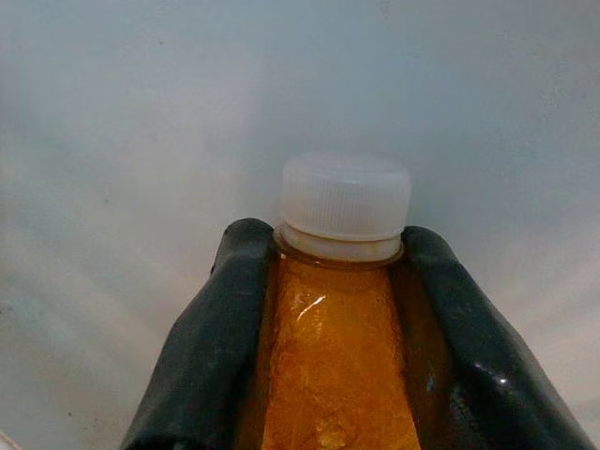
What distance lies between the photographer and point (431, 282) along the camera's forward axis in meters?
0.07

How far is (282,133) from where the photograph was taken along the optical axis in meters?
0.10

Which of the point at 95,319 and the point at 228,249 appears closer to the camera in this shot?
the point at 228,249

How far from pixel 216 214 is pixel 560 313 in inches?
4.00

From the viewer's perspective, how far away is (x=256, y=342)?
0.06 metres

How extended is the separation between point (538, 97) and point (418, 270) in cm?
5.2

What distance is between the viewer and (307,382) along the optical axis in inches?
3.08

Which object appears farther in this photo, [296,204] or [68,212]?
[68,212]

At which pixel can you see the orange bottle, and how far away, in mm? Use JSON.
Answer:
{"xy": [339, 347], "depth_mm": 79}

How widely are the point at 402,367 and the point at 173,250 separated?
0.229 ft

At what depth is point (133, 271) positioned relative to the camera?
115mm

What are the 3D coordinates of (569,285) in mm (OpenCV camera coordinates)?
(76, 18, 102)

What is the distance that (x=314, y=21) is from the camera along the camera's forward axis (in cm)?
8.5

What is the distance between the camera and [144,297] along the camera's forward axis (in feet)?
0.39

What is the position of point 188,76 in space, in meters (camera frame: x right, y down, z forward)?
(-0.026, -0.036, 0.093)

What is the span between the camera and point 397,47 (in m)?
0.09
